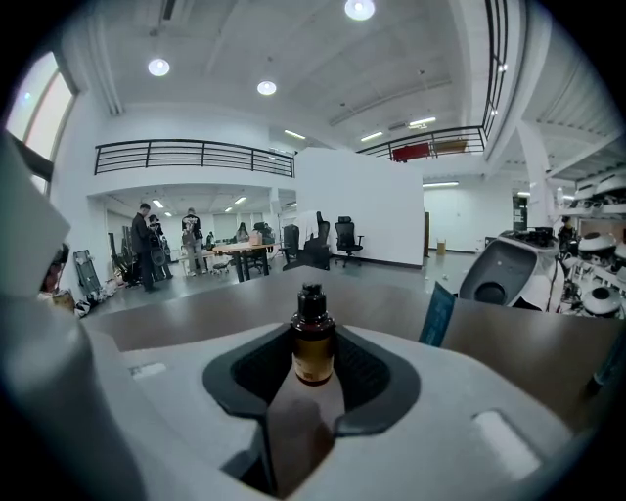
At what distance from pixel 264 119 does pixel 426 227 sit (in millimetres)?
6327

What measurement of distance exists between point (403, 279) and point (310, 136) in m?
6.467

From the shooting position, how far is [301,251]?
207.7 cm

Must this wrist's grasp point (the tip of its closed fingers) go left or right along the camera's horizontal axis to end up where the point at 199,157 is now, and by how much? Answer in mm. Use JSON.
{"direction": "left", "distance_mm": 3103}

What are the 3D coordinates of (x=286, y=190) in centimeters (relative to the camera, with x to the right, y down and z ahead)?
(-101.5, -219.0, 486.7)

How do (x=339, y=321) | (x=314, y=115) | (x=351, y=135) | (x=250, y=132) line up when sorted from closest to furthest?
(x=339, y=321)
(x=250, y=132)
(x=314, y=115)
(x=351, y=135)

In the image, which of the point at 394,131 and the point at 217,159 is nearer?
the point at 217,159

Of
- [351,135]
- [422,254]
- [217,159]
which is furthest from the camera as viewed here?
[351,135]

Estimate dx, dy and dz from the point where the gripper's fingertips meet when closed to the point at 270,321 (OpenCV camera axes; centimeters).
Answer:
(-7.5, 7.3, 14.4)

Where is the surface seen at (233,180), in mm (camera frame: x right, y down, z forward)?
(-2259, -1998, 3520)

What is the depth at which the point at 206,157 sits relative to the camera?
10.056 feet

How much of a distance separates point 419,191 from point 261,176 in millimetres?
4191

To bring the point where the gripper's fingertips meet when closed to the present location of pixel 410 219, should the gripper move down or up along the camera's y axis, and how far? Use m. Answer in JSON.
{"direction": "up", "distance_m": 0.736}

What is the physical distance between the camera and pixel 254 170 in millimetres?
3891

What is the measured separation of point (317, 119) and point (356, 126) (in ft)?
6.388

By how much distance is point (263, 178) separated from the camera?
13.481 ft

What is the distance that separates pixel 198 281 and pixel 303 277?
337.4cm

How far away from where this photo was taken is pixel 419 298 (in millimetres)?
283

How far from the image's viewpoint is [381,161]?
2809mm

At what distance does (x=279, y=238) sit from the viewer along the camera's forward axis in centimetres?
434.5

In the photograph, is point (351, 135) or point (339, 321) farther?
point (351, 135)

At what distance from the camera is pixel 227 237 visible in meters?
6.116

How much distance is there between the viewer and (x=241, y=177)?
143.90 inches

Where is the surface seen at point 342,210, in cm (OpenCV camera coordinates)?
(71.8, -108.8, 369.3)

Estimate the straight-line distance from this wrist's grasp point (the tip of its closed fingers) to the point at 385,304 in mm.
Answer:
242

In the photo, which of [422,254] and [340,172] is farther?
[340,172]

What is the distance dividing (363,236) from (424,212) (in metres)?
1.400
